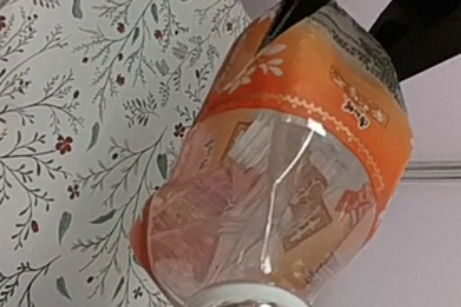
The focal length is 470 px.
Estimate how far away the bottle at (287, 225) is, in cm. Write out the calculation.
Actual span ≈ 5.4 cm
Endpoints: (168, 180), (356, 252)
Span in pixels = √((356 - 168)² + (252 - 180)²) = 201 px
Distance = focal length · actual span / span in pixels = 470 · 5.4 / 201 = 12.6 cm
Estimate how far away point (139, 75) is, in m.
0.507
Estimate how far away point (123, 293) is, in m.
0.470
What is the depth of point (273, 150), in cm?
11.7
